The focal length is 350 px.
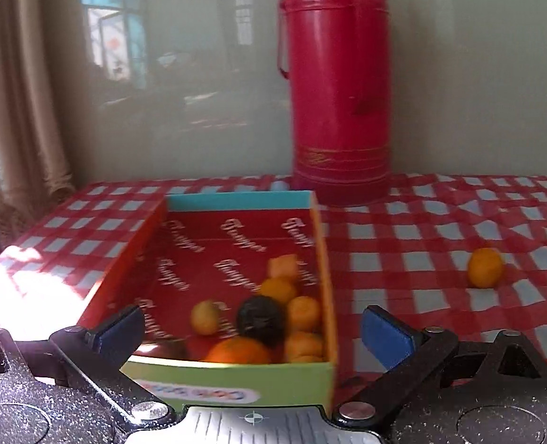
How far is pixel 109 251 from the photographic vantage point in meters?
0.389

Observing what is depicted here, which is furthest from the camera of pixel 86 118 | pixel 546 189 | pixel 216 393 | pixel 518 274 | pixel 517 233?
pixel 86 118

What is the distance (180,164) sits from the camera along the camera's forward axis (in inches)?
24.78

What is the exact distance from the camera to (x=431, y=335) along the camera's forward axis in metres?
0.094

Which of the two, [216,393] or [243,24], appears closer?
[216,393]

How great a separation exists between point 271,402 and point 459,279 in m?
0.225

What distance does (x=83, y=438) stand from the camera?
4.7cm

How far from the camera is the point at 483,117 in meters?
0.523

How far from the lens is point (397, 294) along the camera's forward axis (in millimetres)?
298

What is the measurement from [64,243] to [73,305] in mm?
150

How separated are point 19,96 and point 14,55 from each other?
3.33 inches

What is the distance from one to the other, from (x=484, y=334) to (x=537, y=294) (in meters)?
0.092

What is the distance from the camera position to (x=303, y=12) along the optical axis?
1.240ft

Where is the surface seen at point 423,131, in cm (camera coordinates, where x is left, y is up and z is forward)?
(-25.6, 15.3, 55.2)

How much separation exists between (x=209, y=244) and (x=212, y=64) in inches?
13.04

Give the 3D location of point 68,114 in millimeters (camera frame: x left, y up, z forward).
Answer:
(415, 222, 608)

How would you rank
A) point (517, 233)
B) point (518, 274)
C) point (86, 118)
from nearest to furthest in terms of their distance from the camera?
1. point (518, 274)
2. point (517, 233)
3. point (86, 118)

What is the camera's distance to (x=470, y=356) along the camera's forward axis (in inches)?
3.23

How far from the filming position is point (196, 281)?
33.0 cm

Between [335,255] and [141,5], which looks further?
[141,5]

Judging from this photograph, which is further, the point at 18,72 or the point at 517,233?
the point at 18,72

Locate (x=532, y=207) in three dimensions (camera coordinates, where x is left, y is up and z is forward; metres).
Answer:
(-0.388, 0.022, 0.424)

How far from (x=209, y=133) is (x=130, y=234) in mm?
254
